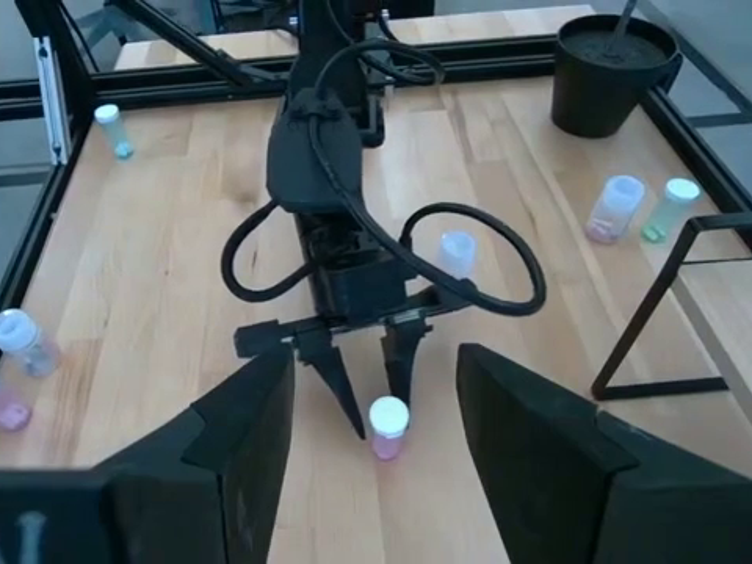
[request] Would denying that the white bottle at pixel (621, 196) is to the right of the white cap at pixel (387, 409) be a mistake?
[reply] yes
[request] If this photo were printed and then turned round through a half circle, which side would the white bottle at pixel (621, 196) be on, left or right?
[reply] left
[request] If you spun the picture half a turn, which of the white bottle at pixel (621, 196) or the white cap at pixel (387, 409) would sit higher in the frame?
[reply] the white cap
